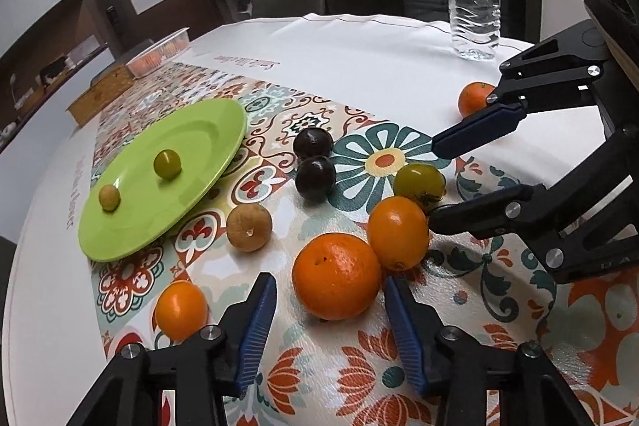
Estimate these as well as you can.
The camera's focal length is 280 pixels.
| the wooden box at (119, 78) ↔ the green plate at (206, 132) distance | 80cm |
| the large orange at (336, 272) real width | 4cm |
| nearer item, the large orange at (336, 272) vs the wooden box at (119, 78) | the large orange |
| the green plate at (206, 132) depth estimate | 27cm |
